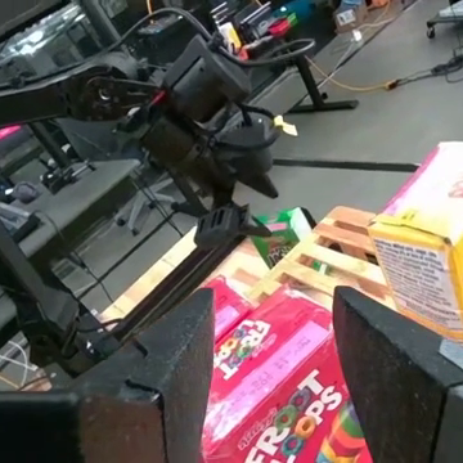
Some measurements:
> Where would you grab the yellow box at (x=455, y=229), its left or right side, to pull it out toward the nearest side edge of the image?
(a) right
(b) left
a
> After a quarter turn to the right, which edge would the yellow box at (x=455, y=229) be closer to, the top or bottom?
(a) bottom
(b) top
a
